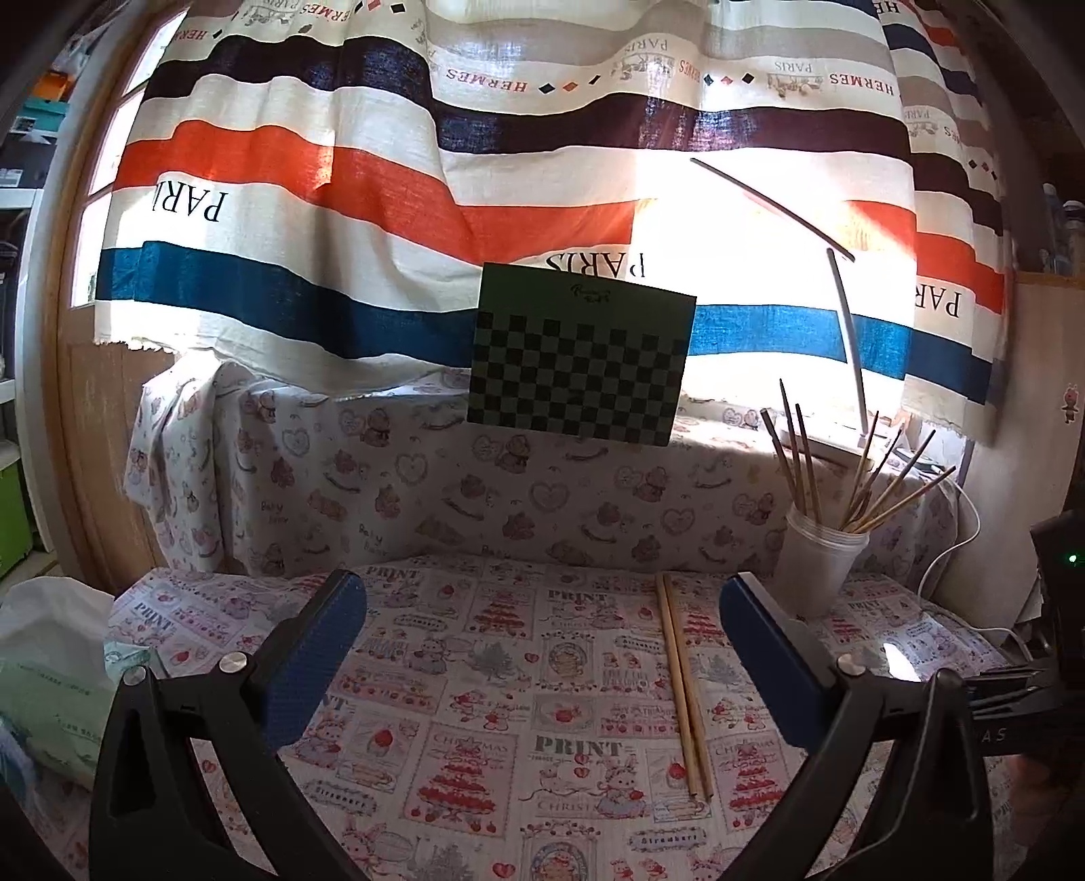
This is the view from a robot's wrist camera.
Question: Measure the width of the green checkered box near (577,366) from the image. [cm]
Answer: 17.3 cm

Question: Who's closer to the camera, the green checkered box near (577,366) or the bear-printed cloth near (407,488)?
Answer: The green checkered box

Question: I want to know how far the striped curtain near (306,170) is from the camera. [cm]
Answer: 28.9 cm

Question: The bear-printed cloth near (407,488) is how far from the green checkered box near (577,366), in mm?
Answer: 192 mm

